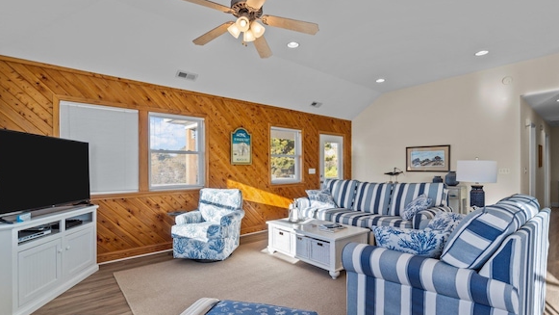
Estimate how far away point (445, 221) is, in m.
2.065
